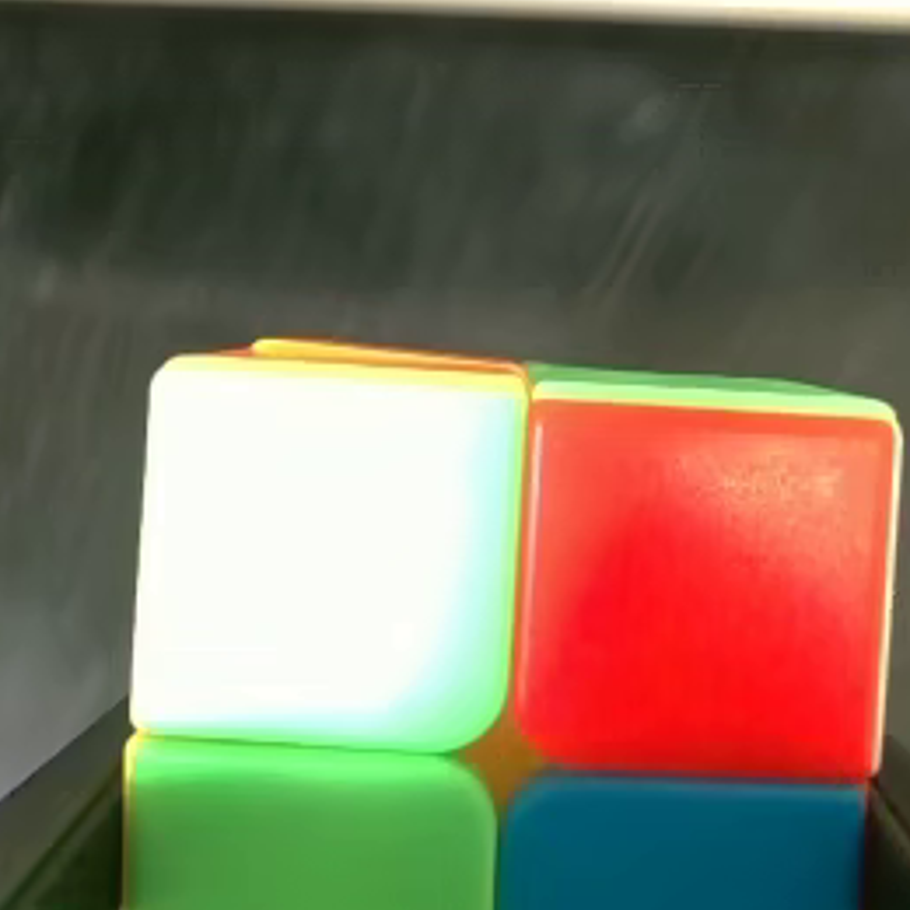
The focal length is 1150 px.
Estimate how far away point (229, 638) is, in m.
0.08
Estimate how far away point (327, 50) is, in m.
0.29
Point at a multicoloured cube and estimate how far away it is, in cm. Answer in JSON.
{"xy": [512, 586], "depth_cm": 7.7}
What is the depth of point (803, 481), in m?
0.08
